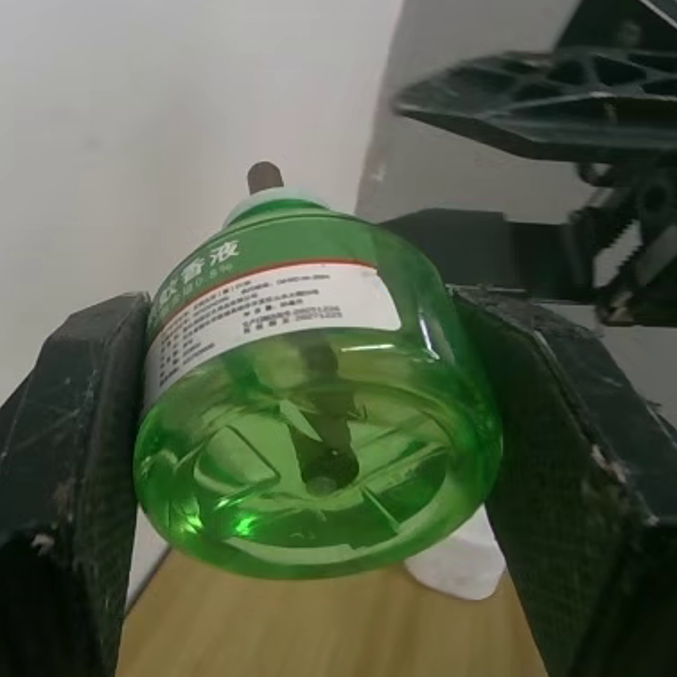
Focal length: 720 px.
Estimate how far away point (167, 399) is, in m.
0.074
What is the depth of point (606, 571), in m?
0.060
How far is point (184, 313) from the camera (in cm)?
8.2
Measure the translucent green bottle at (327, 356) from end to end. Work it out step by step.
True span ~ 4.6 cm
Edges: (304, 577), (343, 213)
Span in the image = sqrt((343 - 304)**2 + (577 - 213)**2) = 366 px
